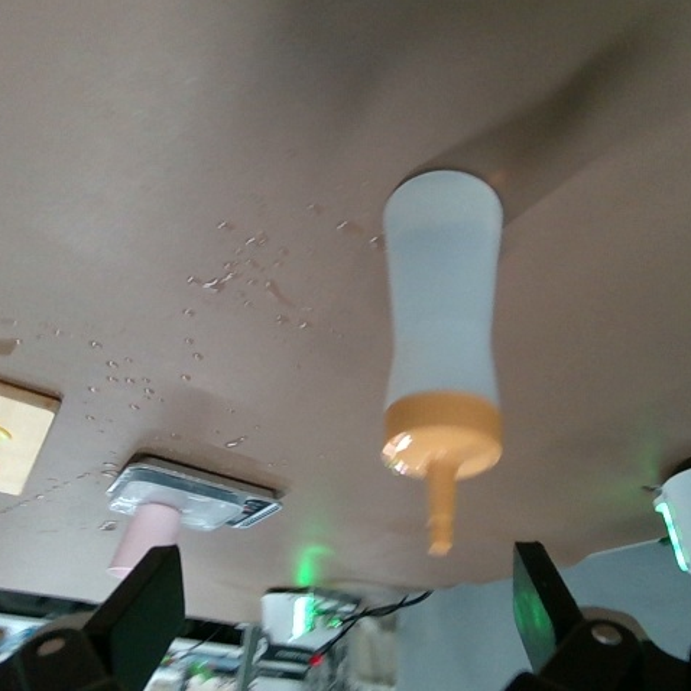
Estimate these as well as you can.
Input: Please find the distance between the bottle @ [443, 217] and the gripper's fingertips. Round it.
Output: Distance from the claw tips to the bottle @ [443, 217] is estimated at 19 cm.
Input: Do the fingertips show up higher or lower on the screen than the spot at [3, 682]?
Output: In the photo, the fingertips appear higher than the spot at [3, 682].
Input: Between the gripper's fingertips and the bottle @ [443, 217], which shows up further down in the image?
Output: The gripper's fingertips are further down in the image.
